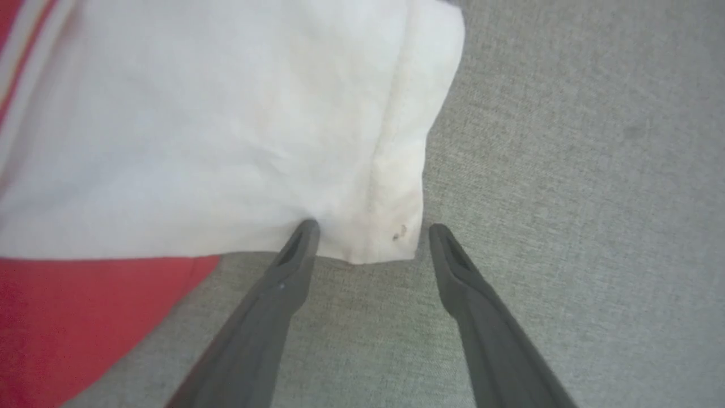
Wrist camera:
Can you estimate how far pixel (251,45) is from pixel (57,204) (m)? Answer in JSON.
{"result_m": 0.083}
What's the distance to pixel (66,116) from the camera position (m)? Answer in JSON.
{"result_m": 0.085}
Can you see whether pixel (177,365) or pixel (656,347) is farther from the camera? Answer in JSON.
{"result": "pixel (656,347)"}
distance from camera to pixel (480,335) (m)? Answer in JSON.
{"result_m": 0.064}
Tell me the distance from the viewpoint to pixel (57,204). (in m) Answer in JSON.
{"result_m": 0.087}
